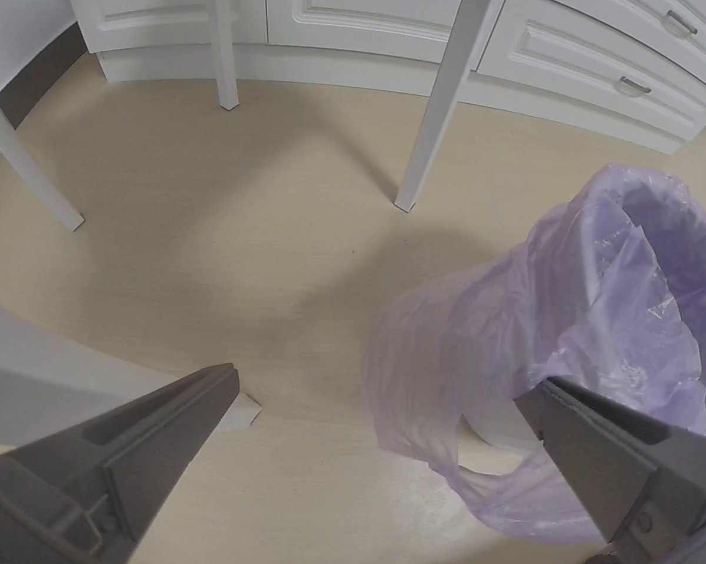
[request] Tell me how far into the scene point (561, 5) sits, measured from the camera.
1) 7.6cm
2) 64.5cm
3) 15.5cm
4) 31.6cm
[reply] 4) 31.6cm
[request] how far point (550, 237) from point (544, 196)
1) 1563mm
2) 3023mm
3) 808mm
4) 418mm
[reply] 4) 418mm
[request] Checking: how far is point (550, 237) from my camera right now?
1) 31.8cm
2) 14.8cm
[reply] 2) 14.8cm
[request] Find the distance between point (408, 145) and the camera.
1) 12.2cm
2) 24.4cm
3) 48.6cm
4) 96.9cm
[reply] 3) 48.6cm
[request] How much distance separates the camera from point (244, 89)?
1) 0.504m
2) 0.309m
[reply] 1) 0.504m
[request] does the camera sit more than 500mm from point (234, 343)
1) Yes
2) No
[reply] 2) No
